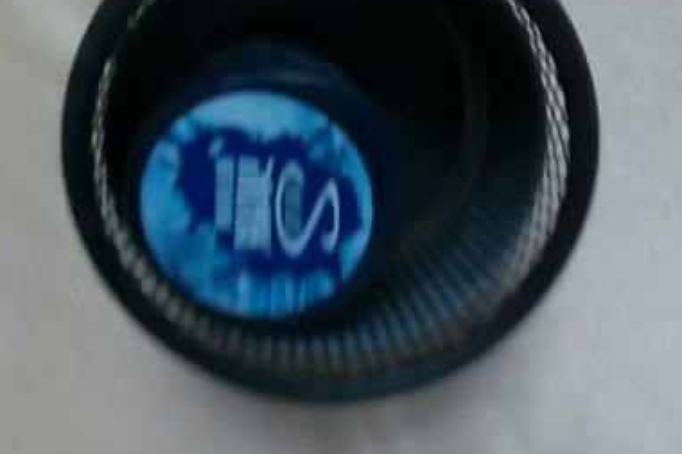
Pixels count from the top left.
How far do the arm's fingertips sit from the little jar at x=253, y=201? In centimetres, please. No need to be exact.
roughly 7 centimeters

